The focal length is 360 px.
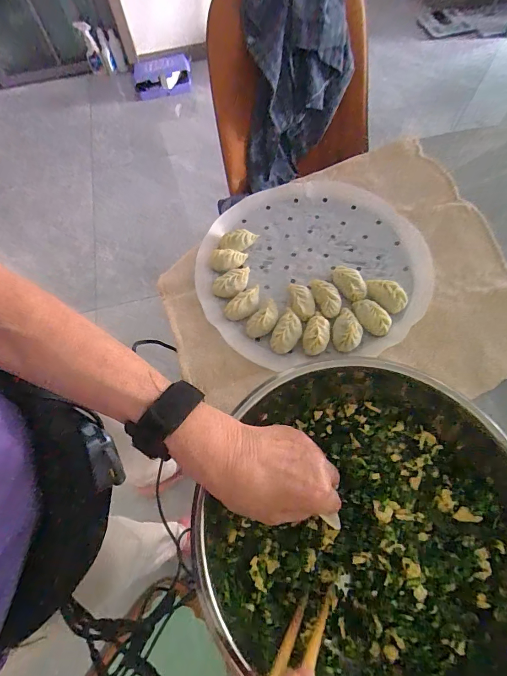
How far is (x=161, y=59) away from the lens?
1865mm

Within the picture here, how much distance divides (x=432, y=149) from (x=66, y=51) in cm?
242.8

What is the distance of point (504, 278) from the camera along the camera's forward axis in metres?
0.431

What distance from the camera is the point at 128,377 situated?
0.790ft

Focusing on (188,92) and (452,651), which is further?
(188,92)

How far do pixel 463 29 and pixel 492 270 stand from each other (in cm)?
252.4

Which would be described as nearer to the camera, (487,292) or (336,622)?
(336,622)

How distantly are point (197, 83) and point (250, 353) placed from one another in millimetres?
2212

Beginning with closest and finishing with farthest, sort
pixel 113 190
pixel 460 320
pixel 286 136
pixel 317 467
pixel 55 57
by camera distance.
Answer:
pixel 317 467 → pixel 460 320 → pixel 286 136 → pixel 113 190 → pixel 55 57

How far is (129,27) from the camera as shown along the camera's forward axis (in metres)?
1.940

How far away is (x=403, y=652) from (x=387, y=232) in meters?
0.439

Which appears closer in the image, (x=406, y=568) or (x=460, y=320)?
(x=406, y=568)

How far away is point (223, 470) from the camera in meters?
0.241

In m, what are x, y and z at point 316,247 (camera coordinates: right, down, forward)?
(0.085, -0.122, 0.482)

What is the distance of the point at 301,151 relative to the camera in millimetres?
935

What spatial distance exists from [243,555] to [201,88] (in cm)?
236.5

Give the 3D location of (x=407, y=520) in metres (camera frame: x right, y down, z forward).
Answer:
(0.133, 0.158, 0.310)

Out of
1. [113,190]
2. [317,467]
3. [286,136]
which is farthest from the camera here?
[113,190]

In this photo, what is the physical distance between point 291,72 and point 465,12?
6.782 feet

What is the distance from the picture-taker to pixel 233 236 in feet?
1.544

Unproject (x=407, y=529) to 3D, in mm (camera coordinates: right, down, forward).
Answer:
(132, 165, 310)

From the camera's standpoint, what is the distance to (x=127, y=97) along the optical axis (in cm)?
199.7

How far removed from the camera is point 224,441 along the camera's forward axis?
249 mm
